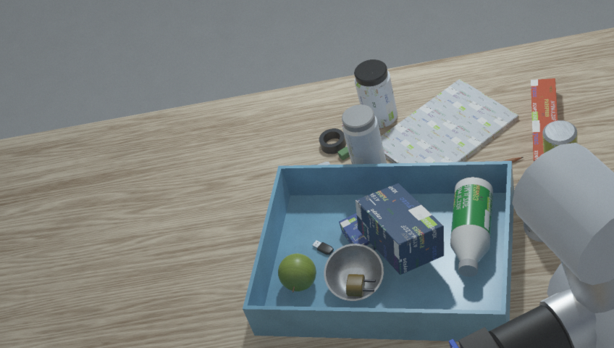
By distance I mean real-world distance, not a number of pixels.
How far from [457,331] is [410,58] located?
5.811 ft

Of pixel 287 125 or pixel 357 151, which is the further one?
pixel 287 125

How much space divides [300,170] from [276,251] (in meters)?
0.15

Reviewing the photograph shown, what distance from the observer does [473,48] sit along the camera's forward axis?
308.5 centimetres

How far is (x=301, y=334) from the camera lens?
1.53 meters

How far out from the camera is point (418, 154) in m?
1.74

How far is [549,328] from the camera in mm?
1038

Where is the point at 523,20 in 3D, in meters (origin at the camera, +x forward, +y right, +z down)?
(3.124, 0.693, -0.491)

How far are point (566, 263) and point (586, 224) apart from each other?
0.06 metres

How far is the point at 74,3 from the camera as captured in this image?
374.1cm

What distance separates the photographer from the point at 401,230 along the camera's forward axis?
1500mm

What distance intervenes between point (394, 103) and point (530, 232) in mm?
378

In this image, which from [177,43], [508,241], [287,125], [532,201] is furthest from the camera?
[177,43]

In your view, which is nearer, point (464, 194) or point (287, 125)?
point (464, 194)

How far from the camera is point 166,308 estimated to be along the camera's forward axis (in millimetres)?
1637

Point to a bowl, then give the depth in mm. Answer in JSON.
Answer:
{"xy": [352, 264], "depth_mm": 1590}

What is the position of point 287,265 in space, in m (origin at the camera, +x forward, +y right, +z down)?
(1.562, -0.031, 0.147)

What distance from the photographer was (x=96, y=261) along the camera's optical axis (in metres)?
1.74
